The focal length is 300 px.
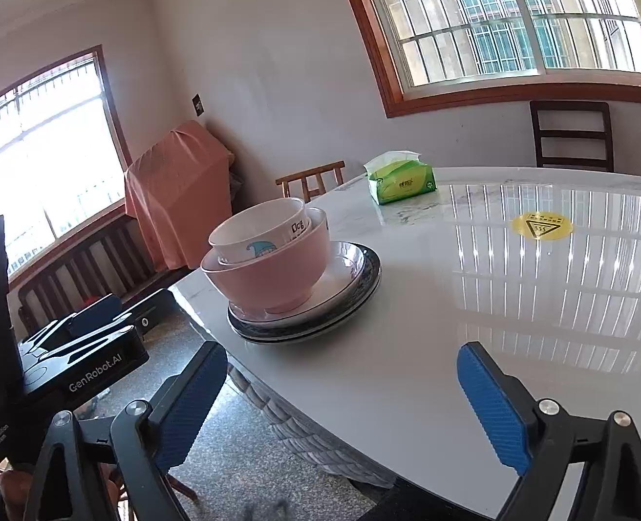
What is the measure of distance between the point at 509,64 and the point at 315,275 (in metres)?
1.38

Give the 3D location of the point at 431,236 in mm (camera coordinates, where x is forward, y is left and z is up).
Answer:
(423, -163, 36)

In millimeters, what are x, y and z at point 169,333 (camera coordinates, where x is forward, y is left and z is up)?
(1883, 1065, -505)

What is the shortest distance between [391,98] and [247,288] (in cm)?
132.8

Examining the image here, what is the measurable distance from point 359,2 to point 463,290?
149.0 cm

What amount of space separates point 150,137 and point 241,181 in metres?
1.15

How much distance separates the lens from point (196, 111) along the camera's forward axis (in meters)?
2.42

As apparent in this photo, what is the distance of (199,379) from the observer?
0.09 metres

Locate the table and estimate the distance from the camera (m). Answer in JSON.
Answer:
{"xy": [538, 309], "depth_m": 0.225}

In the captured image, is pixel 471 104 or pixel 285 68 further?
pixel 285 68

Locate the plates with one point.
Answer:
[352,279]

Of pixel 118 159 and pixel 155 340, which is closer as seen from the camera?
pixel 155 340

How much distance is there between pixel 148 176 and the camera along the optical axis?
6.670 ft

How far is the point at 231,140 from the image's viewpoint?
2280 mm

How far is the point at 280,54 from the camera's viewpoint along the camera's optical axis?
153.3 cm

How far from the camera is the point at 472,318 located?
0.831 ft

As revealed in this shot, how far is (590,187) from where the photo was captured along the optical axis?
1.265 ft

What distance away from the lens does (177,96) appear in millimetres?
2540

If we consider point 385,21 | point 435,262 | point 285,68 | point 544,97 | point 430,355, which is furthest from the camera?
point 285,68
